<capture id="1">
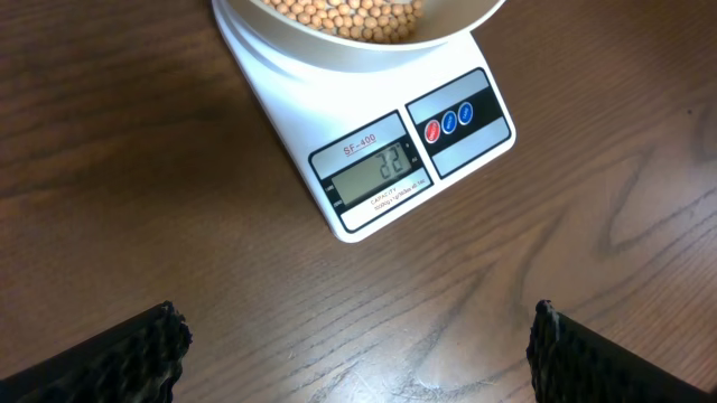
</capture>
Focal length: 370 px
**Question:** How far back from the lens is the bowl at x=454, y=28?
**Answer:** around 0.171 metres

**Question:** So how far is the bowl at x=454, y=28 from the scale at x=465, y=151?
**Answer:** around 0.096 metres

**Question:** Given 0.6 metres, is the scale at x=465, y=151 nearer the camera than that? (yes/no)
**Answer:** yes

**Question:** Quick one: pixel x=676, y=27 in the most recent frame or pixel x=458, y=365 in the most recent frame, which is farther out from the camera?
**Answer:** pixel x=676, y=27 in the most recent frame

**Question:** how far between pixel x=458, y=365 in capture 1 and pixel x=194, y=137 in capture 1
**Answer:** around 0.228 metres

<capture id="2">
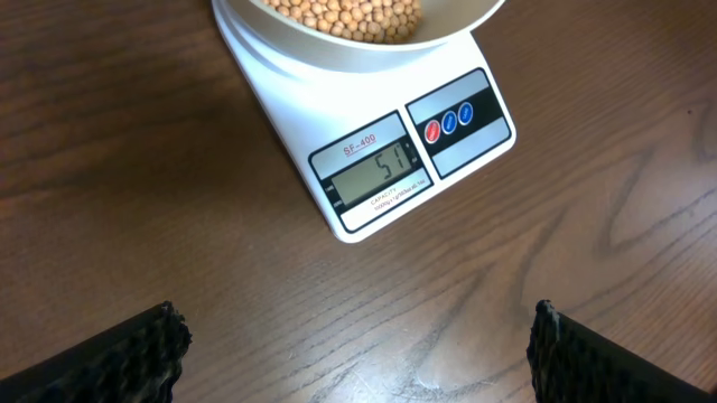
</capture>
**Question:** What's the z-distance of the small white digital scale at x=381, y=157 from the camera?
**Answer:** around 0.230 metres

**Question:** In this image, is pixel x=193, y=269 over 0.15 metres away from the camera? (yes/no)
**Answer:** yes

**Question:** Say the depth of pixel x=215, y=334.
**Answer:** around 0.212 metres

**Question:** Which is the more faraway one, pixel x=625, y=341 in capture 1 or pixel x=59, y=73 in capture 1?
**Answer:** pixel x=625, y=341 in capture 1

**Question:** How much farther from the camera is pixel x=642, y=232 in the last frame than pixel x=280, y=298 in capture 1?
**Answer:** 0.075 metres

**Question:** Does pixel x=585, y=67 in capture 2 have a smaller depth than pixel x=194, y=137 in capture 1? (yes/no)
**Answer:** no

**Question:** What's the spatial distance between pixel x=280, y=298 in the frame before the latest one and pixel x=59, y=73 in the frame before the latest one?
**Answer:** around 0.183 metres

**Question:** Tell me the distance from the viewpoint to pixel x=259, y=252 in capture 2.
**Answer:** around 0.223 metres

